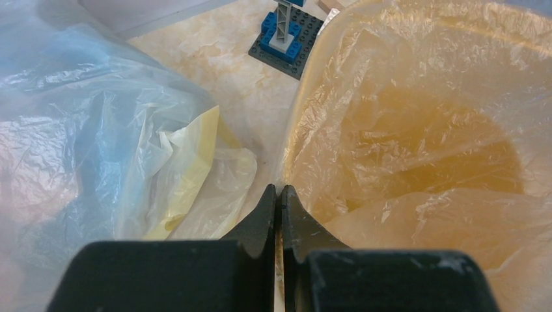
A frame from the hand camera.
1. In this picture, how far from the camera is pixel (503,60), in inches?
~7.9 inches
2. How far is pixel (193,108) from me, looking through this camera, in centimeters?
~30.4 centimeters
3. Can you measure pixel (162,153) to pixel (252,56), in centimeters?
~29.4 centimeters
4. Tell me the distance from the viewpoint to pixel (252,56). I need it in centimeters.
~50.1 centimeters
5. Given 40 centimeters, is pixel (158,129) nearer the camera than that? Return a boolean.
true
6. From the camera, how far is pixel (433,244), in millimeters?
~232 millimeters
